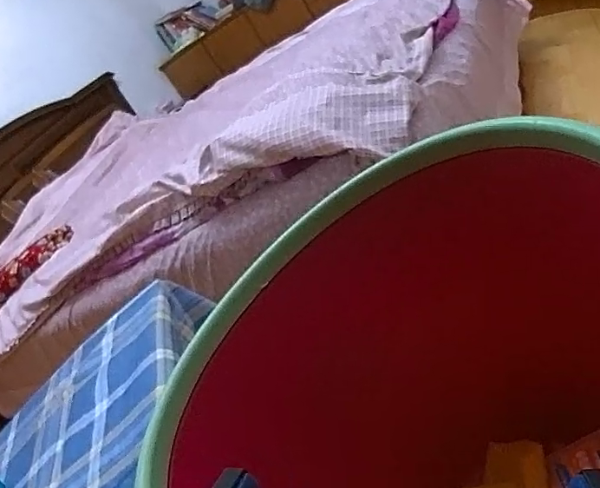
Prompt: checking depth order, the point at column 120, row 148 or the point at column 142, row 65 nearer the camera?
(a) the point at column 120, row 148
(b) the point at column 142, row 65
Response: a

Prompt: Identify whichever of the point at column 216, row 464 and the point at column 269, row 7 lies farther from the camera.
(a) the point at column 216, row 464
(b) the point at column 269, row 7
Response: b

Prompt: Distance of the point at column 83, row 135 from camera < 4ft?
(a) No
(b) Yes
Response: a

Prompt: What's the range from the camera to the point at column 244, row 130?
(a) 2.7ft
(b) 0.6ft
(c) 1.3ft
(d) 5.6ft
Response: a

Prompt: How much distance separates the camera from the point at column 5, row 89?
(a) 8.4ft
(b) 23.5ft
(c) 11.8ft
(d) 16.7ft
Response: a

Prompt: Compute the norm of the vector from the point at column 142, row 65 to the point at column 5, row 89.
(a) 1.3ft
(b) 0.8ft
(c) 2.2ft
(d) 3.6ft
Response: d

